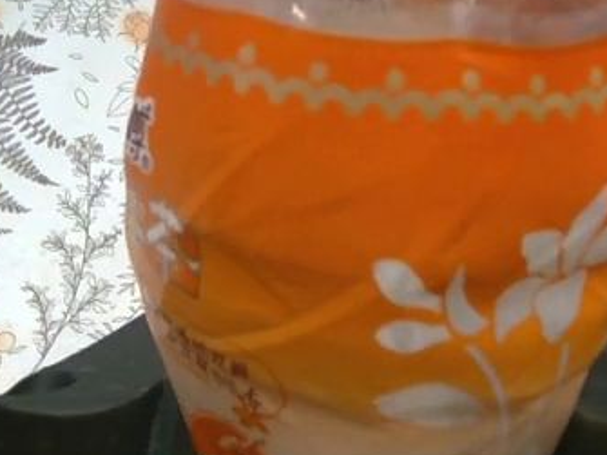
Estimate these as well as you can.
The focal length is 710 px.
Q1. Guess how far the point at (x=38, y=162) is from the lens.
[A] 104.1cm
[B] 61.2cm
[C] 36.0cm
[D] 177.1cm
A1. C

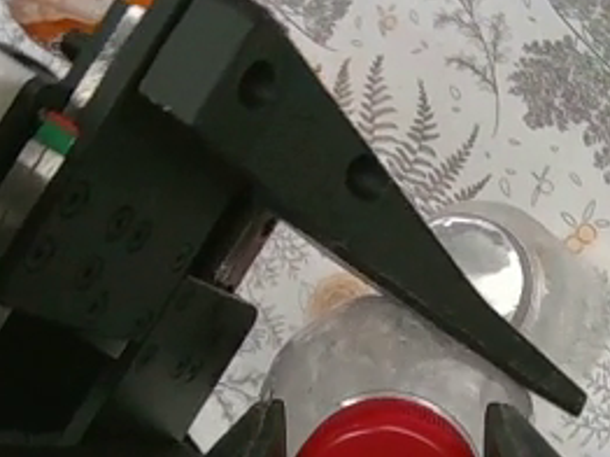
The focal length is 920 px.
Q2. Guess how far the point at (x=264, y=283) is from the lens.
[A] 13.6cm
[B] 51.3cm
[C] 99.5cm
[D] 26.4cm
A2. B

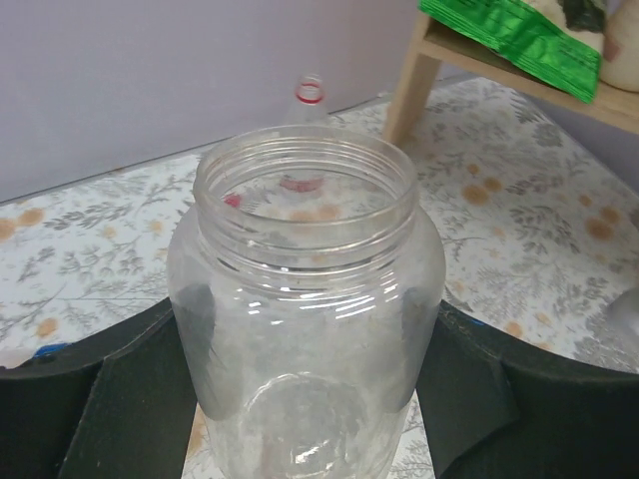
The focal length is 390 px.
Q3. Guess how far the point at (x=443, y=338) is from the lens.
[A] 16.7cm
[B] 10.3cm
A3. B

